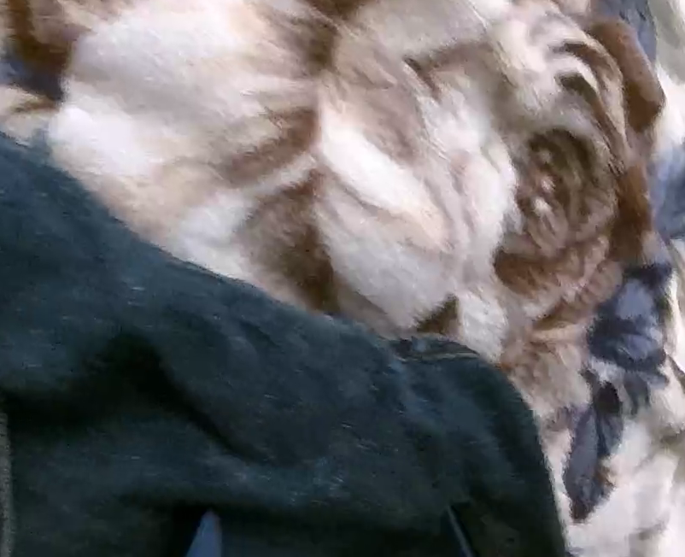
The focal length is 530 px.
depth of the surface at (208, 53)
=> 10.4 cm
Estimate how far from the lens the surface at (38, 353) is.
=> 8.3 cm
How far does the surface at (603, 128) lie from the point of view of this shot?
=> 13.9 cm
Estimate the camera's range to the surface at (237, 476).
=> 10.2 cm
